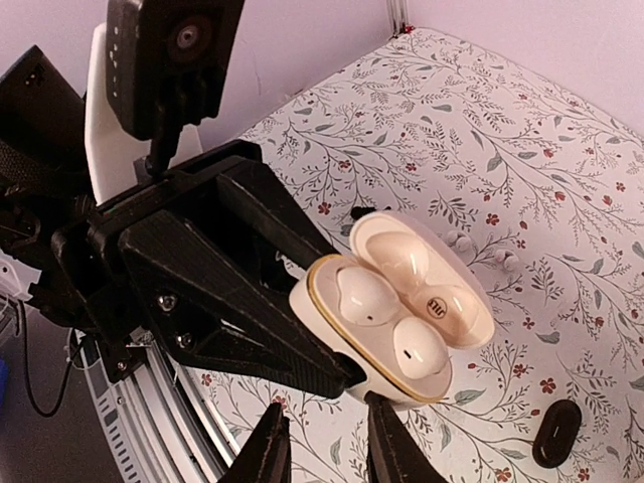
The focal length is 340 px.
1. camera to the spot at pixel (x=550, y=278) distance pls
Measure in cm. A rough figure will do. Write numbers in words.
thirty-two centimetres
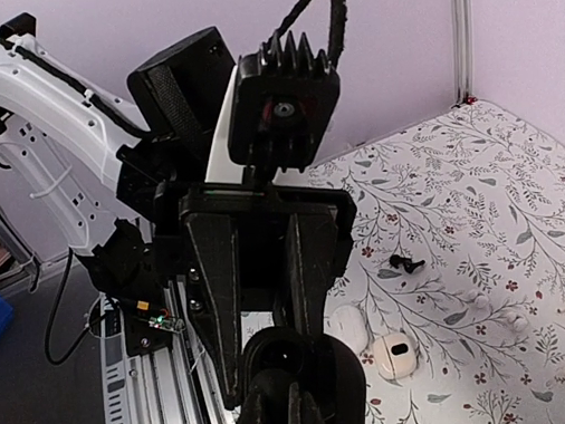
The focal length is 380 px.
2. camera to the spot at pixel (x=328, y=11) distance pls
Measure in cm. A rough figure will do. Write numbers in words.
sixty-one centimetres
